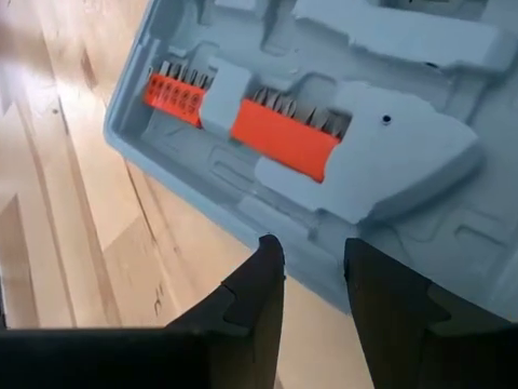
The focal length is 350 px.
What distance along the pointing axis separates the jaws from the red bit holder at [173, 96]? Looks like 8.5 cm.
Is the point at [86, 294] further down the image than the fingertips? Yes.
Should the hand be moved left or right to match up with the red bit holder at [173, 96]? Pretty sure it's left.
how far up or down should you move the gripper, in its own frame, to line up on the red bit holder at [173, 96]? Move 4.0 cm up.
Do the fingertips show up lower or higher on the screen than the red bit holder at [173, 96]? The fingertips are lower in the image.
